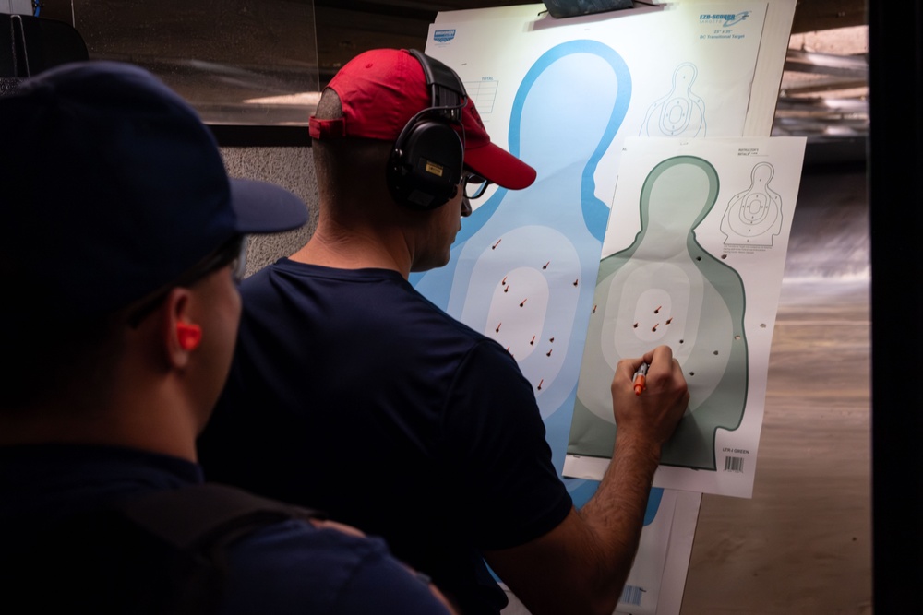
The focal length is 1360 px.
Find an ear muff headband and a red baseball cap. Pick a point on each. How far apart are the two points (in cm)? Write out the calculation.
Ear muff headband: pixel (431, 143), depth: about 154.7 cm
Red baseball cap: pixel (397, 102), depth: about 155.5 cm
Difference across the image: about 6.2 cm
Depth difference = 155.5 - 154.7 = 0.8 cm
Straight-line distance = sqrt(difference across the image^2 + depth difference^2) = sqrt(6.2^2 + 0.8^2) = 6.3 cm
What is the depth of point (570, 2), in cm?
195.7
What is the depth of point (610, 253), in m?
1.837
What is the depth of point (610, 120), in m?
1.914
